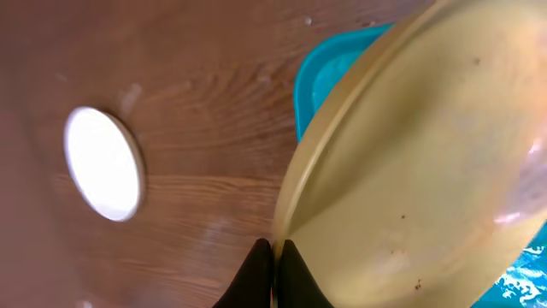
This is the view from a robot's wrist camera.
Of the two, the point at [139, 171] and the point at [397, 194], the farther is the point at [139, 171].
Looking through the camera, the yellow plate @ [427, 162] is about 0.119m away.
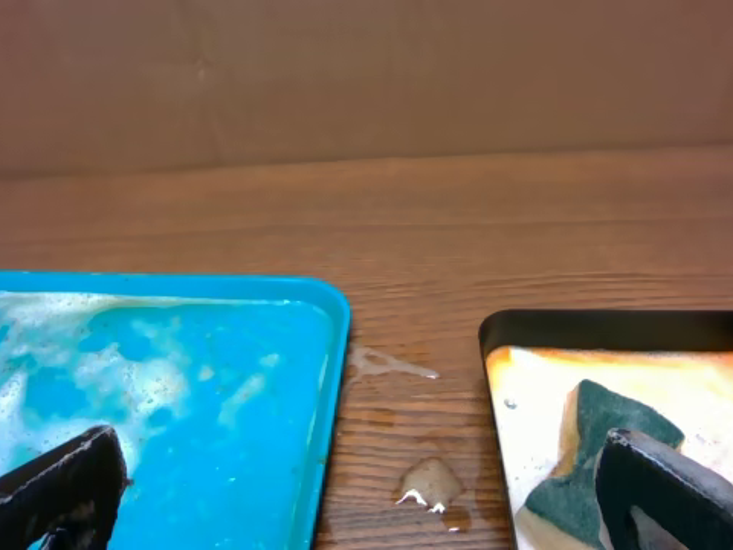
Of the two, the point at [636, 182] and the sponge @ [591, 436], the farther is the point at [636, 182].
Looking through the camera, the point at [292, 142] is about 0.607m away.
